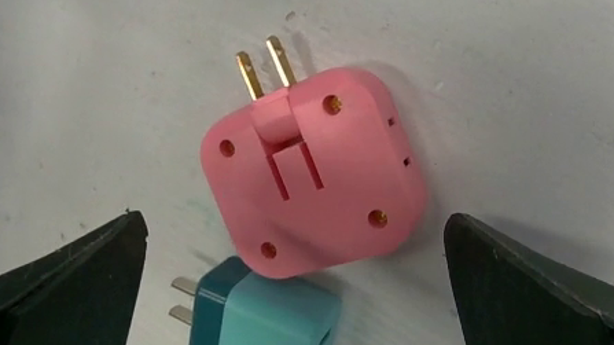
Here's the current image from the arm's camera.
<question>If you convert top-origin pixel y to y-up coordinates using y' = height - y, which has the smaller y', the teal plug or the pink adapter?</question>
<answer>the teal plug</answer>
<question>Which of the teal plug or the pink adapter leaves more empty space between itself and the top of the image?</question>
<answer>the teal plug</answer>
